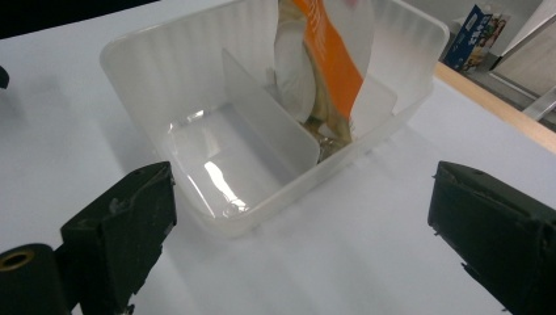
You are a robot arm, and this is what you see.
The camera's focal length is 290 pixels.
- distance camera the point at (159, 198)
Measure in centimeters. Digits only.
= 7.9
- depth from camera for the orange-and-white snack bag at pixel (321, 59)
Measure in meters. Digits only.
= 0.168
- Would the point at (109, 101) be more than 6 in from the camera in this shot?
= Yes
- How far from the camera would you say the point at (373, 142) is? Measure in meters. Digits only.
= 0.241
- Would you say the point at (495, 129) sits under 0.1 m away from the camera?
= No
